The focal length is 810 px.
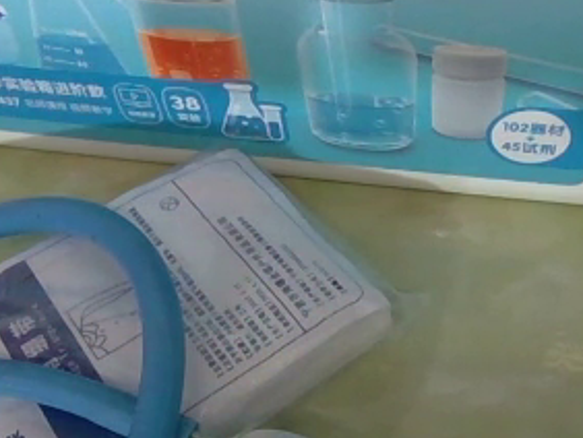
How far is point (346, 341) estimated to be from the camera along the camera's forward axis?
0.594 ft

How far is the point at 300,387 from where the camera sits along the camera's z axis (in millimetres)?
179

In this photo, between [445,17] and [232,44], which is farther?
[232,44]

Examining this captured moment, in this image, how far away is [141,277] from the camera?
0.172 meters

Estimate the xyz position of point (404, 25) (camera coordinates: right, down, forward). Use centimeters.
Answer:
(2.4, -4.2, 17.5)

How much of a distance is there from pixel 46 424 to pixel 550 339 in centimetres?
11.5

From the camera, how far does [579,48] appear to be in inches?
6.68

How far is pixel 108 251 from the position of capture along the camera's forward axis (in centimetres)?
18.4

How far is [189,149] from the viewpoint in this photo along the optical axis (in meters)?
0.226

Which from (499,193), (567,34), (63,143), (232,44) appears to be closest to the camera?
(567,34)

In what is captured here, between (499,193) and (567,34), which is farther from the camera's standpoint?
(499,193)

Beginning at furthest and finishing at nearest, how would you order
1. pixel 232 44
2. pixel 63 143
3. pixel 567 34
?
pixel 63 143 → pixel 232 44 → pixel 567 34

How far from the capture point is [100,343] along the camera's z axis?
0.575ft

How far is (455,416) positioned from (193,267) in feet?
0.223

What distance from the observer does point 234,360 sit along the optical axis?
17.2 centimetres

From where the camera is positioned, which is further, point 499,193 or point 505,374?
point 499,193

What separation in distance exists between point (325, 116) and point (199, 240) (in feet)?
0.145

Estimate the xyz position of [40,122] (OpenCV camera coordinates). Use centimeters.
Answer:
(-7.2, -2.7, 23.2)

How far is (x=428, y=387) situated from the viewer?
7.34 inches

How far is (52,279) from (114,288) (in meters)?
0.016

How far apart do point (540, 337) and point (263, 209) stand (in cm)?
7.3

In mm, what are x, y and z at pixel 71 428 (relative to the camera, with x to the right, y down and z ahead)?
(-44, 42, 163)
